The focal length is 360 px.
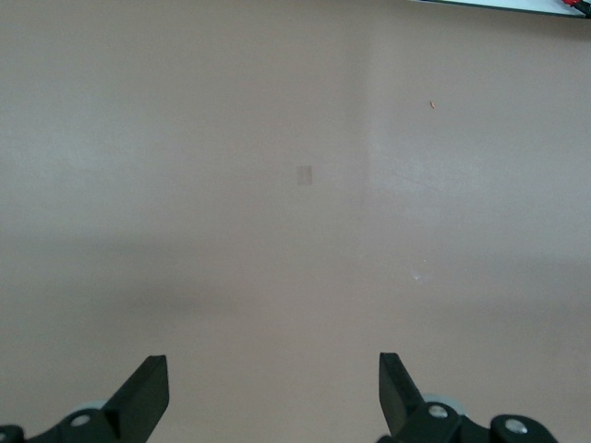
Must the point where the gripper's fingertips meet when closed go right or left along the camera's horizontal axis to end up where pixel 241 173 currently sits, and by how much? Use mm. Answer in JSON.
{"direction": "left", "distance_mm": 78}

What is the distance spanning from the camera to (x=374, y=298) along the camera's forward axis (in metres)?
0.581

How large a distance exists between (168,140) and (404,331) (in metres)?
0.483

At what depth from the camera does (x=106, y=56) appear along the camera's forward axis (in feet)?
1.734

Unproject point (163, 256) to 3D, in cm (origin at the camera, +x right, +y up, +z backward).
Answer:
(-21.0, -4.8, -55.7)

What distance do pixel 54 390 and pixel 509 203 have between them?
0.790 metres

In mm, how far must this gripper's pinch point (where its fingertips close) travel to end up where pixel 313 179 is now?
419

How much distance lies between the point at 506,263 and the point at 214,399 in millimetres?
529

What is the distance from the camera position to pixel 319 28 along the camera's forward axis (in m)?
0.542

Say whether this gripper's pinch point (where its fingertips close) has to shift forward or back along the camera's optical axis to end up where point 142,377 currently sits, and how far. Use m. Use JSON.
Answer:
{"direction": "back", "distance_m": 0.037}

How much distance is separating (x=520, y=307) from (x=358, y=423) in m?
0.334

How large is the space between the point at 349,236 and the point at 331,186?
8.4 cm

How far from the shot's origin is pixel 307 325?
57.9cm

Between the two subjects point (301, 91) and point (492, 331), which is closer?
point (301, 91)

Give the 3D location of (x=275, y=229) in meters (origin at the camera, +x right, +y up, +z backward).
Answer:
(-0.036, -0.006, -0.563)

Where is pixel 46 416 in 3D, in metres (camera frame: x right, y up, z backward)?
(-0.401, -0.305, -0.566)

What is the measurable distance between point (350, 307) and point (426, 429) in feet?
1.615

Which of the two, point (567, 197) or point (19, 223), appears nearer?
point (19, 223)

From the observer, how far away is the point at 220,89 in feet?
1.775

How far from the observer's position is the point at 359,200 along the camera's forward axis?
0.567 m

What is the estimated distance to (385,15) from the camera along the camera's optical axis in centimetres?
54.6

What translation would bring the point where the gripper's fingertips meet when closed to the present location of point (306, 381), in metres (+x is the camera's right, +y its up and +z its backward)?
(0.023, -0.195, -0.422)

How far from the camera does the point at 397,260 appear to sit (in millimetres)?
578

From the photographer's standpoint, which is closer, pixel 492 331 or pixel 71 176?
pixel 71 176

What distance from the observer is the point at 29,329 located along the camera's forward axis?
55.3cm
